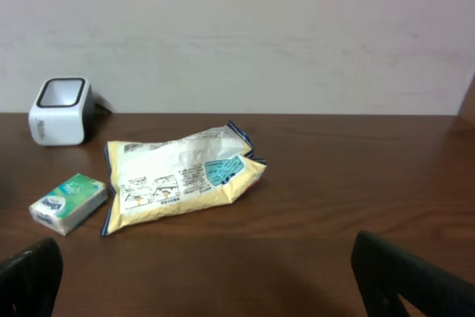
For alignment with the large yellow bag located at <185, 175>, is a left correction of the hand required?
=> Yes.
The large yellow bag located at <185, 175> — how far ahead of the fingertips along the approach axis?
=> 221 millimetres.
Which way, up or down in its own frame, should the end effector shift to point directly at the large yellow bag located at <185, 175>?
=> Down.
